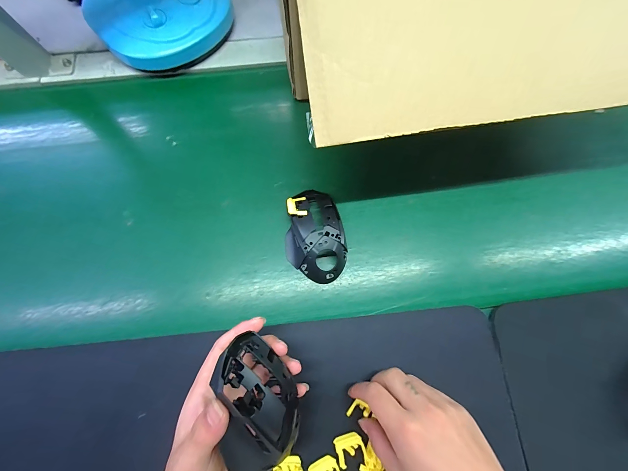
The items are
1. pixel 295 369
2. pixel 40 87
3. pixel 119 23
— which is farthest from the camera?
pixel 40 87

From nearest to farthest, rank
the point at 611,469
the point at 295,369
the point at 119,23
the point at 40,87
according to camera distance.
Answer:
the point at 295,369 < the point at 611,469 < the point at 119,23 < the point at 40,87

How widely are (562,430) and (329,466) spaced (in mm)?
255

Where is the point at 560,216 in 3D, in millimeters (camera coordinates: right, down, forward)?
(334, -26, 362)

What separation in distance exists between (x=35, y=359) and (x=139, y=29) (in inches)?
17.25

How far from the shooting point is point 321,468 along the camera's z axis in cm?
26.7

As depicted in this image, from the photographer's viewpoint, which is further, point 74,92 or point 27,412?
point 74,92

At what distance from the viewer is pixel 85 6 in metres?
0.41

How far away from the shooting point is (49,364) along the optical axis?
0.30 meters

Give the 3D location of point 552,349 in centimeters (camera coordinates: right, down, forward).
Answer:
(27.1, 12.9, 30.3)

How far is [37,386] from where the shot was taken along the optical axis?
29.3cm

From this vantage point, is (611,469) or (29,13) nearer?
(611,469)

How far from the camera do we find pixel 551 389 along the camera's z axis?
0.30m

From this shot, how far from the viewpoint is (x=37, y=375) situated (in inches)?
11.58

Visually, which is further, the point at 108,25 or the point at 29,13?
the point at 29,13

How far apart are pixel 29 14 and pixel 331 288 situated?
67.4 centimetres

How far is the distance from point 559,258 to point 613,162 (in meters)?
0.20

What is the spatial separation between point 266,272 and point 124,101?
14.23 inches

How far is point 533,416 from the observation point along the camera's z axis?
287 millimetres

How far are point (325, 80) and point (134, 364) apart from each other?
36.2cm

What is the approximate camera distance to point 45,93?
417mm

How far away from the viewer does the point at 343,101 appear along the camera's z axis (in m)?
0.22

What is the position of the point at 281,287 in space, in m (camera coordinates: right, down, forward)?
(-0.040, 0.064, 0.330)
